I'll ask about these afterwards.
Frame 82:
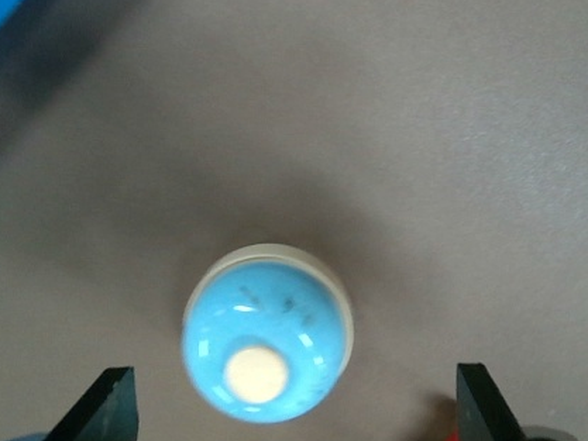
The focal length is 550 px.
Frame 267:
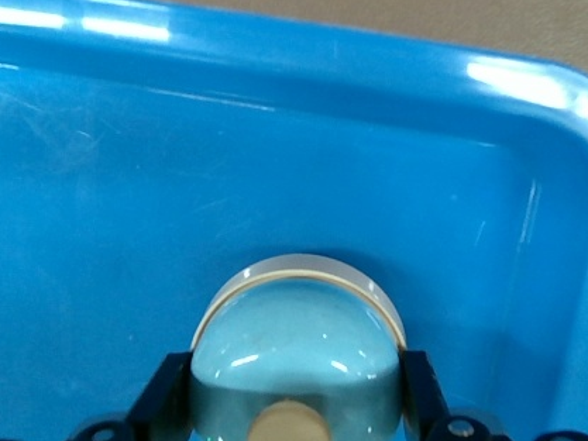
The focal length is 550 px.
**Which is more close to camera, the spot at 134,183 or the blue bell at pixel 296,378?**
The blue bell at pixel 296,378

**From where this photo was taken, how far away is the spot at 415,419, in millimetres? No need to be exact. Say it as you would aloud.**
One hundred twenty-eight millimetres

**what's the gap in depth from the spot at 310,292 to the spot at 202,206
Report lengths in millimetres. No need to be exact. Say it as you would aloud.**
Thirty-five millimetres

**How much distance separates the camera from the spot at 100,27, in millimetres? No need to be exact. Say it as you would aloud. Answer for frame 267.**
One hundred forty millimetres

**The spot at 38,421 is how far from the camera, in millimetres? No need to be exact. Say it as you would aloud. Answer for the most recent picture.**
Two hundred nine millimetres

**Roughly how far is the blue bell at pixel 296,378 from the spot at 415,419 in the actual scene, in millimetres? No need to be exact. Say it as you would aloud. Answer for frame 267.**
Twenty-nine millimetres

